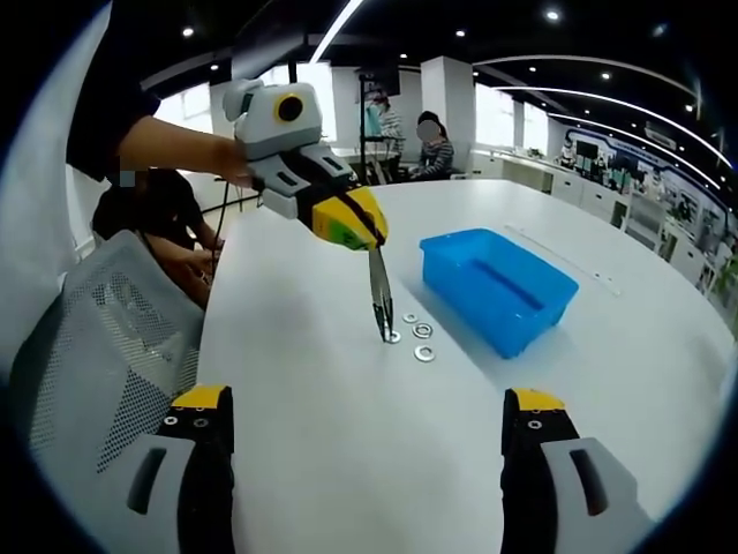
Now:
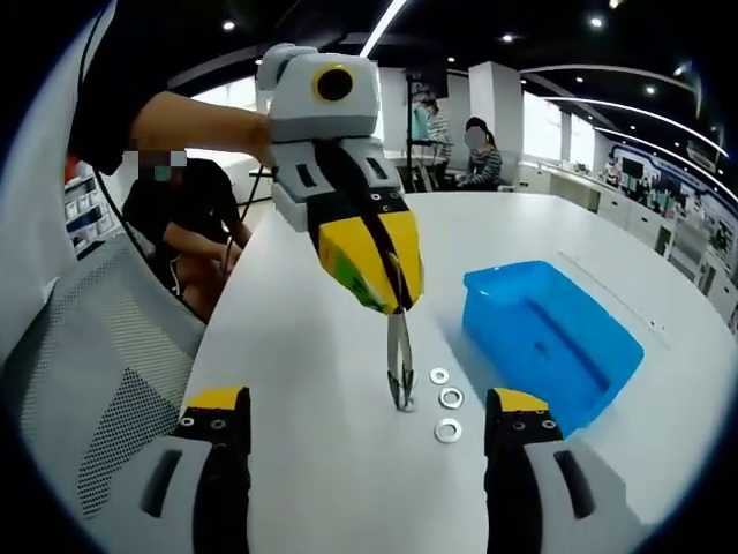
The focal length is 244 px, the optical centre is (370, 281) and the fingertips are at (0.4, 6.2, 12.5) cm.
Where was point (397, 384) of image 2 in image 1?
[382, 313]
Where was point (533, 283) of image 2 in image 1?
[480, 247]
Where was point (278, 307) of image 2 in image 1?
[265, 291]
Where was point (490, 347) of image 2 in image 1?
[448, 296]
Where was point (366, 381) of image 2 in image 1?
[349, 330]
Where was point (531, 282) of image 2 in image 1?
[478, 246]
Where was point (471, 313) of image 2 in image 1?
[429, 271]
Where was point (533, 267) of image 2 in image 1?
[478, 234]
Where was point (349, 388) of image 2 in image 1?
[335, 339]
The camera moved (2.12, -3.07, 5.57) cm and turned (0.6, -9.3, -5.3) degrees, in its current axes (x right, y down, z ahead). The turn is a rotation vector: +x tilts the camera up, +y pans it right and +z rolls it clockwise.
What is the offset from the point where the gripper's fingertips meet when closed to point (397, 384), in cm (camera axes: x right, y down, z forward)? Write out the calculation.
Same point in image 1: (382, 313)
Lens distortion: too large to triangulate
Estimated depth ≈ 13.6 cm
Right of the camera ≈ 1.6 cm
Down from the camera ≈ 6.2 cm
From the fingertips = (right, down, depth) − fingertips = (1.6, 6.2, 13.6) − (0.4, 6.2, 12.5) = (1.2, 0.0, 1.1) cm
Between the fingers? maybe
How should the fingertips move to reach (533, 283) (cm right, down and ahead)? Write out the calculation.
Same point in image 1: (480, 247)
Lens distortion: too large to triangulate
Estimated depth ≈ 23.4 cm
Right of the camera ≈ 18.6 cm
Down from the camera ≈ 0.2 cm
From the fingertips = (right, down, depth) − fingertips = (18.6, 0.2, 23.4) − (0.4, 6.2, 12.5) = (18.2, -6.0, 10.9) cm
Between the fingers? no
